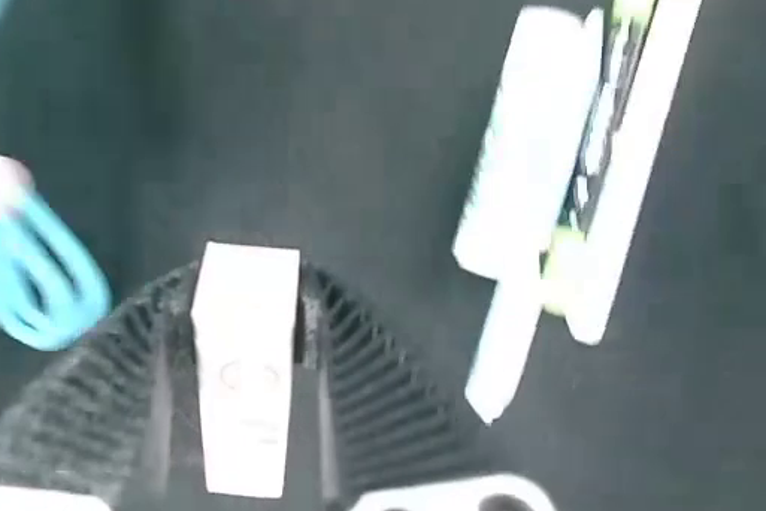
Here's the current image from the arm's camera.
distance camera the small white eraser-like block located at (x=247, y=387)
12.8 centimeters

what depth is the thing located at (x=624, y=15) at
22.5 centimeters

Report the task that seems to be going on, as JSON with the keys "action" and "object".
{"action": "holding or picking up", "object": "small white block"}

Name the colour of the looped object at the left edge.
Light blue

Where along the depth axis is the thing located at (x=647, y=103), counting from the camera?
22.6 centimeters

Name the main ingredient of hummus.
Chickpeas

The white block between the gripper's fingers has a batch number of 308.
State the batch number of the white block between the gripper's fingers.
308

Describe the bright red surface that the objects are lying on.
The surface is dark grey, not red.

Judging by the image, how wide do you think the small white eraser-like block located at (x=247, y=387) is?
1.8 centimeters

